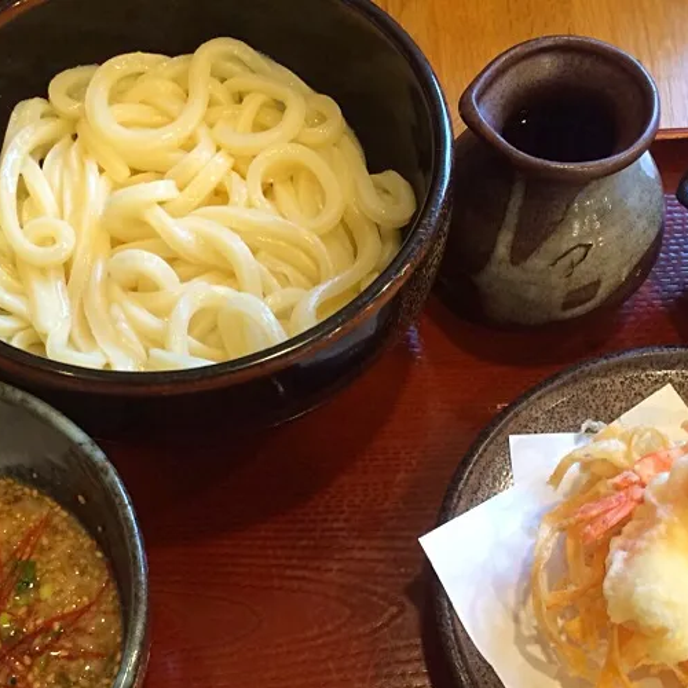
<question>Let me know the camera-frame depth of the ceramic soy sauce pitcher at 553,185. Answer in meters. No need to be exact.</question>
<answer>From the viewpoint of this photo, the ceramic soy sauce pitcher at 553,185 is 0.40 m away.</answer>
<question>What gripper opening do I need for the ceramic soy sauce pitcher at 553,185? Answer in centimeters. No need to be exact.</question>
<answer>The breadth of the ceramic soy sauce pitcher at 553,185 is about 7 cm.</answer>
